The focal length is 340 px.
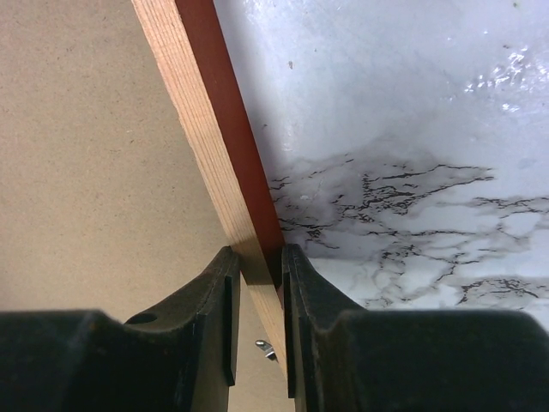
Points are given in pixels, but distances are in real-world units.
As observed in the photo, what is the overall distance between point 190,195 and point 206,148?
0.044 m

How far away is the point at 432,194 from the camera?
0.113 metres

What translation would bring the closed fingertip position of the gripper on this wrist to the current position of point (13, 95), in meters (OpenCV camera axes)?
(-0.115, -0.071, 0.003)

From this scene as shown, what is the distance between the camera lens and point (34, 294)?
0.269 meters

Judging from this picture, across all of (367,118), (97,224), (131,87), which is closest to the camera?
(367,118)

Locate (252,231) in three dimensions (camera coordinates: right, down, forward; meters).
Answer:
(-0.009, 0.009, 0.127)

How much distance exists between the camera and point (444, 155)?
0.341 ft

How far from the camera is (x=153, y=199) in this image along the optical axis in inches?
6.25

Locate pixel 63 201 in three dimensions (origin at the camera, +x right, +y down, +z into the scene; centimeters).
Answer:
(-11.9, -0.4, 18.6)

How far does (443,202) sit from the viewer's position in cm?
11.3

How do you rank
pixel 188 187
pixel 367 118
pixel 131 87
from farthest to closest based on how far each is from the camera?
pixel 188 187, pixel 131 87, pixel 367 118

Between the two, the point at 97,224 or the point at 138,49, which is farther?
the point at 97,224

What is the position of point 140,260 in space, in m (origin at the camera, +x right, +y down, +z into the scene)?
(-0.077, 0.030, 0.190)

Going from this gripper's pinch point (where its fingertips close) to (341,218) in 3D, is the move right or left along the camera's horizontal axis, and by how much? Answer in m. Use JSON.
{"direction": "right", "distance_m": 0.032}

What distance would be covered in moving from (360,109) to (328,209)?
42 millimetres

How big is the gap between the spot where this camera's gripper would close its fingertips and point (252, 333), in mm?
67

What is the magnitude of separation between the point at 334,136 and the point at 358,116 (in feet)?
0.036

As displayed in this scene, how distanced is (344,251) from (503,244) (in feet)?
0.187

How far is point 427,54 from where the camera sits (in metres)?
0.090

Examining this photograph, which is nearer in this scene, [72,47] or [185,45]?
[185,45]

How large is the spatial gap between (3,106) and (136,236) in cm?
8.7

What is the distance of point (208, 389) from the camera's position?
3.09 inches

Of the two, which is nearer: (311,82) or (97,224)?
(311,82)

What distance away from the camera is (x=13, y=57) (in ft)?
0.458

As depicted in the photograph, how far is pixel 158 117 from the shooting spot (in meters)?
0.131

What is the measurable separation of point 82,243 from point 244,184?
0.450 ft

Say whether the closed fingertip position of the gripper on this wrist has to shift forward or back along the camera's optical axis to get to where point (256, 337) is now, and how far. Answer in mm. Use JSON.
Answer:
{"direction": "forward", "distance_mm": 44}
